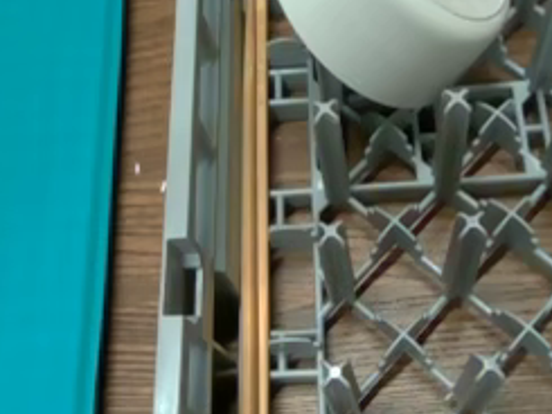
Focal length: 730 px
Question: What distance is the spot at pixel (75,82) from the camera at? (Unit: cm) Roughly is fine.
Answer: The scene depth at the spot at pixel (75,82) is 43 centimeters.

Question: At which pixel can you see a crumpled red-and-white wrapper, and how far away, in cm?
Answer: I can't tell, because I don't see any crumpled red-and-white wrapper.

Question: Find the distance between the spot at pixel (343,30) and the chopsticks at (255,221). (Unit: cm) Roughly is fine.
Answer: Taking depth into account, the spot at pixel (343,30) and the chopsticks at (255,221) are 10 centimeters apart.

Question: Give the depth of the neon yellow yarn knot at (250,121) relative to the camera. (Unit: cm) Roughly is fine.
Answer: This photo doesn't show any neon yellow yarn knot.

